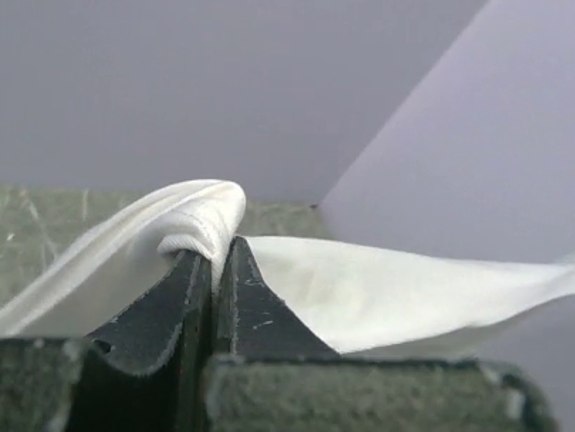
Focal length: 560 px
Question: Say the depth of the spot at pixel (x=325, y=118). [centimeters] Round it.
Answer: 94 cm

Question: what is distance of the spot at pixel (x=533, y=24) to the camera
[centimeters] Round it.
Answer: 86 cm

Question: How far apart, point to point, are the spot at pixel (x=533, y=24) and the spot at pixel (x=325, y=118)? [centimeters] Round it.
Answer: 35 cm

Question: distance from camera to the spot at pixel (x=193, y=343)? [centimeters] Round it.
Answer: 8 cm

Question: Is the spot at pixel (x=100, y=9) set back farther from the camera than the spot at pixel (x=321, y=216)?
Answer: no

